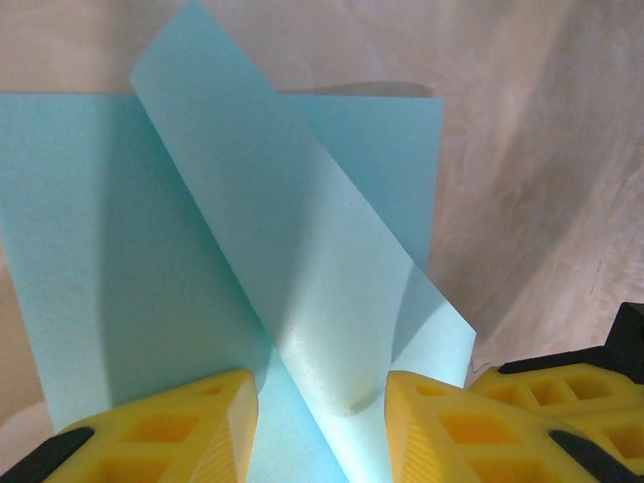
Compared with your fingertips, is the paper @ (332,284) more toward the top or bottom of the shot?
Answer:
top
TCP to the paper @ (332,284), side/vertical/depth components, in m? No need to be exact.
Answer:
right by 0.00, up by 0.03, forward by 0.00
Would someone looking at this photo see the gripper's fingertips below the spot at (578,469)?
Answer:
no
